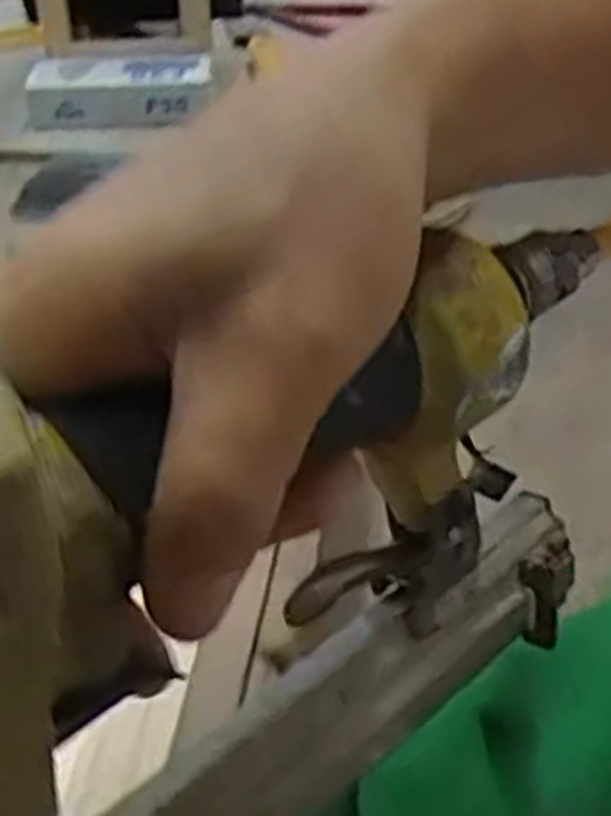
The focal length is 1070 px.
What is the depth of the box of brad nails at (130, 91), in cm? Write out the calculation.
Edges: (25, 95), (212, 88)
Actual size ~ 12.9 cm
Size in pixels = sqrt((212 - 25)**2 + (95 - 88)**2) = 187 px
Distance from the camera = focal length * actual size / size in pixels = 1070 * 12.9 / 187 = 73.8 cm
